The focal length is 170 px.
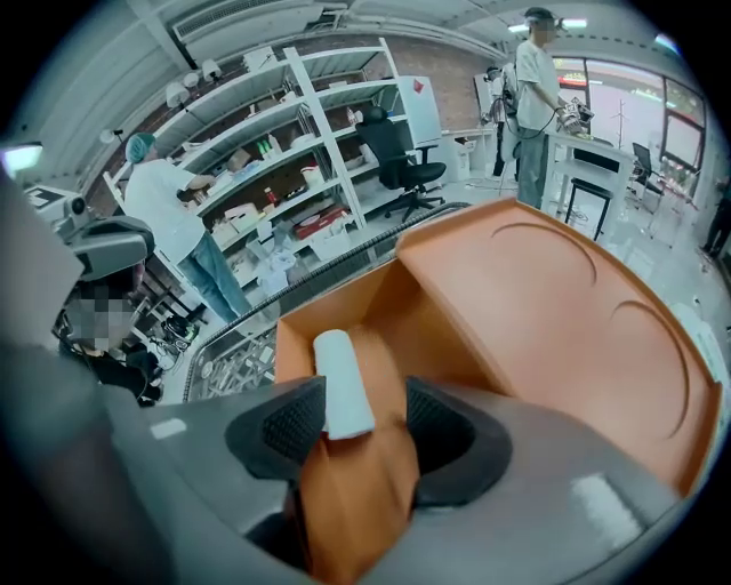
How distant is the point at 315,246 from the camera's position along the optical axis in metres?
1.537

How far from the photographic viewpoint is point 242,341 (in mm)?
242

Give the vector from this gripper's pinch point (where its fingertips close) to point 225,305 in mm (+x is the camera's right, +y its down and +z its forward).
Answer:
(-1074, 57, 983)

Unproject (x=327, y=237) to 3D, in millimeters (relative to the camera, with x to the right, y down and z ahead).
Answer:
(-407, -555, 1684)

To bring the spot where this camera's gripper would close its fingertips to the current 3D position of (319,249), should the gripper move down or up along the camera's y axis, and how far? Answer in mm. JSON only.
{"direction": "up", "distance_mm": 449}

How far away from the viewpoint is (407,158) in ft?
3.685

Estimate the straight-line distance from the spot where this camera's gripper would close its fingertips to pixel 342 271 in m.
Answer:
0.185

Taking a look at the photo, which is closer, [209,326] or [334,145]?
[334,145]

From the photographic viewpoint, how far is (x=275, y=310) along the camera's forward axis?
0.260m

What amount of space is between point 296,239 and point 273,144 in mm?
982

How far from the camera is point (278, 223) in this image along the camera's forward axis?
4.738 ft

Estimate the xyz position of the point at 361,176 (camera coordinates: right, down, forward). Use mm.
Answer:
(-75, -1550, 2059)

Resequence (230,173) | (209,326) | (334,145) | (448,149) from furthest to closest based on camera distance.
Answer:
(448,149) > (209,326) > (334,145) > (230,173)

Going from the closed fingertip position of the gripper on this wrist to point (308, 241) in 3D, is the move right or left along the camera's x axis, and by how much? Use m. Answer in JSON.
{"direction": "left", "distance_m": 0.598}

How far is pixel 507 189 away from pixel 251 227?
2892 mm

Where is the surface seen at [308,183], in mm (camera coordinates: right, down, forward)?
(-579, -1078, 1497)

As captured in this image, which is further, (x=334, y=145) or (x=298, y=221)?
(x=298, y=221)

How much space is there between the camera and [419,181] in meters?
1.276

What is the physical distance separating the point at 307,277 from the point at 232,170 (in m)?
1.889

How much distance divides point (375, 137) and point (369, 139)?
0.077m

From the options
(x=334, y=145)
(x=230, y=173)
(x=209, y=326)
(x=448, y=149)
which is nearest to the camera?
(x=230, y=173)

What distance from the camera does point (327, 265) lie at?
26.8 cm

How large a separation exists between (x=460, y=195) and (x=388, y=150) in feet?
3.376

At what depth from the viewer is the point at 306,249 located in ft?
6.329

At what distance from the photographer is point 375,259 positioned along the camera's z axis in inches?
10.81

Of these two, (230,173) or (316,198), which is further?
(316,198)

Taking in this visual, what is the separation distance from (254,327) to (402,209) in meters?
2.026
